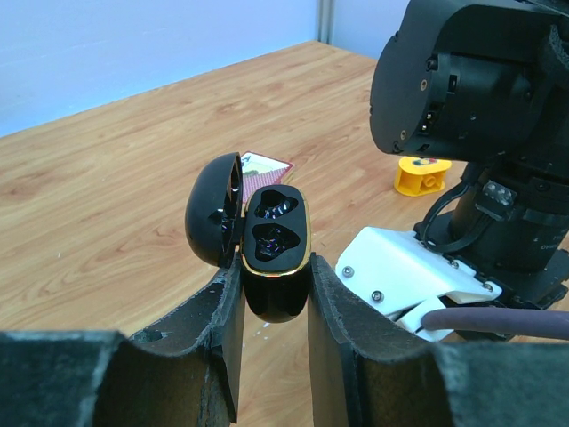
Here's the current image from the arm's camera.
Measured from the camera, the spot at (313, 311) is 11.3 centimeters away.
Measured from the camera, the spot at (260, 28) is 79.2 centimeters away.
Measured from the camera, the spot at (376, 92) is 18.8 centimeters away.
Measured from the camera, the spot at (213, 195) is 11.9 centimeters away.
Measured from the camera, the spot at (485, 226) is 20.6 centimeters away.
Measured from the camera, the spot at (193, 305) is 9.5 centimeters away.
